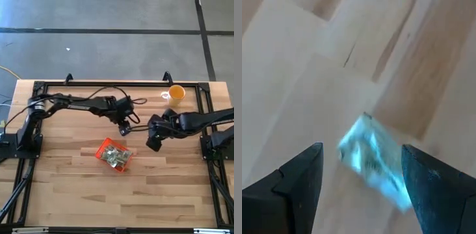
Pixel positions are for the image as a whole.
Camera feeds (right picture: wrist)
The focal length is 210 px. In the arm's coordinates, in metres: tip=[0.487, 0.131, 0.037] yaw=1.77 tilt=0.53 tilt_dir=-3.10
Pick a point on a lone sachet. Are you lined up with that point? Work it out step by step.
Lone sachet: at (374, 161)
Spot straight below the gripper: (359, 155)
Gap right in the image ≈ 0.009 m
Gap up in the image ≈ -0.004 m
Image right, in the arm's axes = (cos(yaw), sin(yaw)) = (cos(1.77), sin(1.77)) = (-0.198, 0.980)
Image up, in the arm's axes = (-sin(yaw), cos(yaw)) = (-0.980, -0.198)
Move = gap right × image right + gap up × image up = 0.009 × (-0.198, 0.980) + (-0.004) × (-0.980, -0.198) = (0.002, 0.010) m
Goal = tip + move = (0.487, 0.131) + (0.002, 0.010) = (0.489, 0.141) m
Distance to move = √(0.002² + 0.010²) = 0.010 m
Lined up (within 0.02 m)? 0.010 < 0.02, so yes
